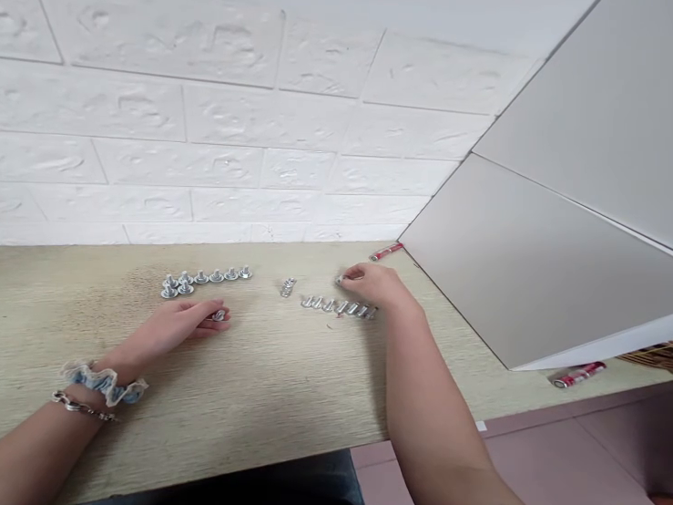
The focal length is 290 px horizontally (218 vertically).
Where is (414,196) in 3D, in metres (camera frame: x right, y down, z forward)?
(0.130, -0.125, 0.573)

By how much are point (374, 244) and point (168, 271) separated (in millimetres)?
418

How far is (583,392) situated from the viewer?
447 mm

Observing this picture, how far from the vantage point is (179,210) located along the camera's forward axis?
0.41 metres

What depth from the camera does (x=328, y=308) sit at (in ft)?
1.40

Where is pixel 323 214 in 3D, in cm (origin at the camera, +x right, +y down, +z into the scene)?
(-2.7, -8.5, 52.5)

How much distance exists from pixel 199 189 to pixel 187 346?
28.4 centimetres

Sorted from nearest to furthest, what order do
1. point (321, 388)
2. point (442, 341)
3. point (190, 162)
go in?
point (321, 388) → point (190, 162) → point (442, 341)

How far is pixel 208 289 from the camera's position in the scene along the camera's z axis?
15.37 inches

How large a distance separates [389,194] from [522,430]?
142.3cm

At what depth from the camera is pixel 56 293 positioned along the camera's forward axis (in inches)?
12.11

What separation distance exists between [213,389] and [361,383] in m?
0.17

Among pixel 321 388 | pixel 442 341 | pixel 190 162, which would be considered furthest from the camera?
pixel 442 341

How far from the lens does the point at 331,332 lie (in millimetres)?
391

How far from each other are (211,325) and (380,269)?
0.25m

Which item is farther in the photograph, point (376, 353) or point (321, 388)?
point (376, 353)

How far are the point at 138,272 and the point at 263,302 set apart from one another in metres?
0.20

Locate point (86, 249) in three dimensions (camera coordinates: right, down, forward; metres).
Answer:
(-0.399, -0.011, 0.393)

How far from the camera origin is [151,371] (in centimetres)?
26.1

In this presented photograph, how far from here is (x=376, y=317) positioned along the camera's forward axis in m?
0.44

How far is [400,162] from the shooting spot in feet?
1.61

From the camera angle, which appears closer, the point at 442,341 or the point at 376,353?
the point at 376,353
